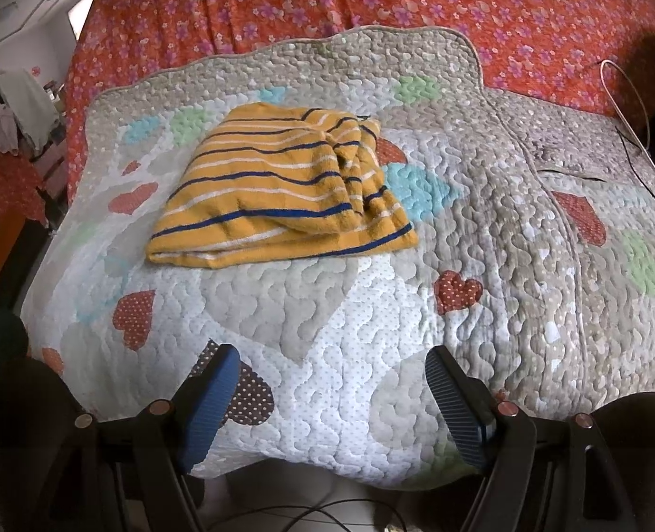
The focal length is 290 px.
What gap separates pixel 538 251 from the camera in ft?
0.70

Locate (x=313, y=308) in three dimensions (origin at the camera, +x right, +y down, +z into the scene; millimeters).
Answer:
(-10, 33, 224)

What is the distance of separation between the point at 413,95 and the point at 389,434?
0.48m

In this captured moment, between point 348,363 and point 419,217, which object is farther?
point 419,217

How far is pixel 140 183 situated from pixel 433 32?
573 millimetres

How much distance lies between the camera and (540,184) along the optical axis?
25.2cm

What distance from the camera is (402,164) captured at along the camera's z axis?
323 millimetres

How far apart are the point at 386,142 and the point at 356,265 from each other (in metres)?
0.19

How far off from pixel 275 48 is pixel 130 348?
512 mm

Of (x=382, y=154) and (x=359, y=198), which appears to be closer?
(x=359, y=198)

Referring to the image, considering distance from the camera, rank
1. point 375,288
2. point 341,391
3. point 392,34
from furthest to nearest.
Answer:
point 392,34 → point 375,288 → point 341,391

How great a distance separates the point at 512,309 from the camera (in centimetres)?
20.3

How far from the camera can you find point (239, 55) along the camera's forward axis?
418 millimetres

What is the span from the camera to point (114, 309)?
0.780ft

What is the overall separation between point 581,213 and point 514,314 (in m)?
0.17

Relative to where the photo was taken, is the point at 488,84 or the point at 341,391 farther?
the point at 488,84

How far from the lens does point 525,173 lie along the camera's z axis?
265 millimetres

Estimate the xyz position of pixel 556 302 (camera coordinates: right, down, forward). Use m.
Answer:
(0.192, 0.030, 0.188)

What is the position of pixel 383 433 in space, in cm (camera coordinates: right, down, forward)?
(4.3, 13.1, 19.9)

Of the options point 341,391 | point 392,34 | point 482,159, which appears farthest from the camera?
point 392,34

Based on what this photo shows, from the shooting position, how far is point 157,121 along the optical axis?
0.47 m

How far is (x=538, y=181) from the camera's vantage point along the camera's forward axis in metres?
0.26

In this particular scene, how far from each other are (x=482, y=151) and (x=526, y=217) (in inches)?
4.27
